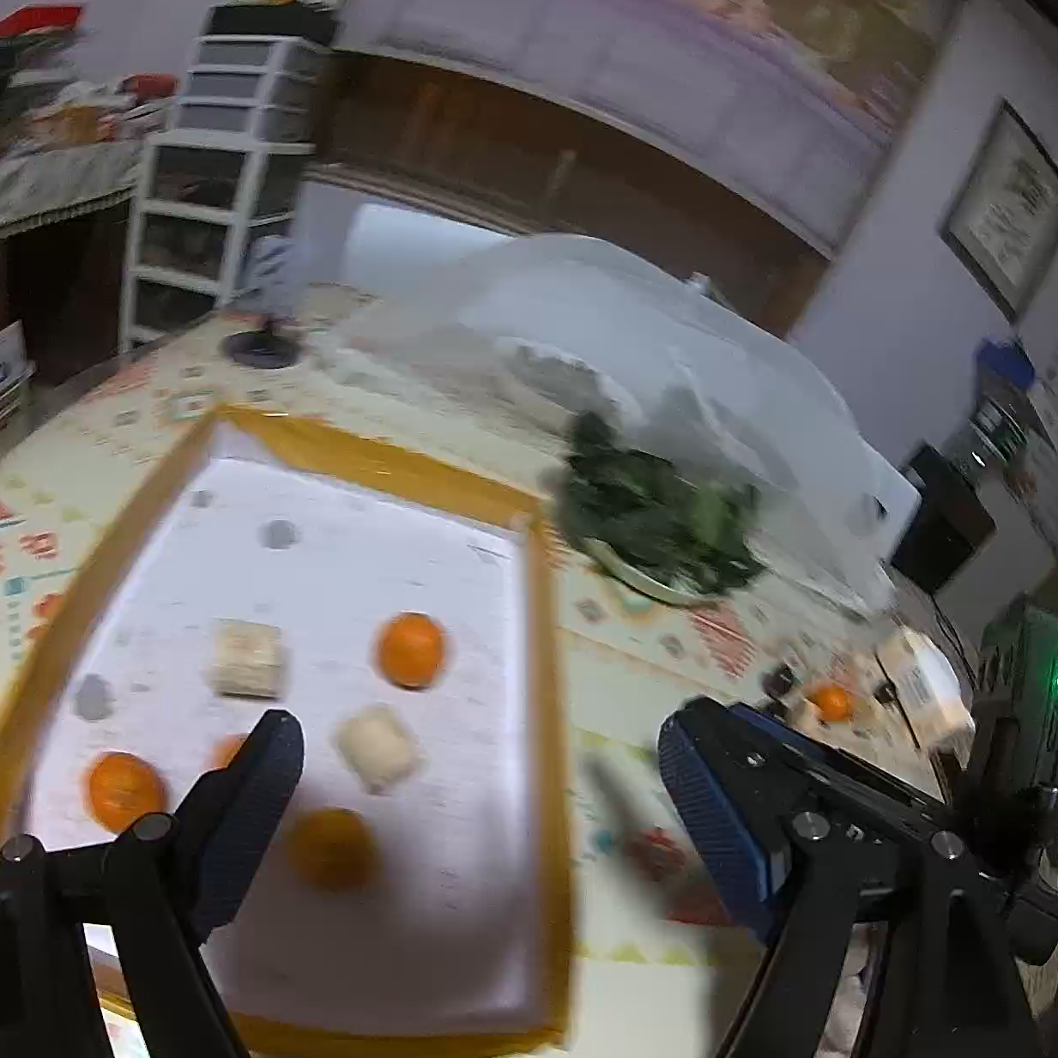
width of the round orange mandarin? Report lengths in centimeters. Digits only. 3.5
How far off is the round orange mandarin from whoever took this picture? Report lengths in centimeters. Digits only. 24.2
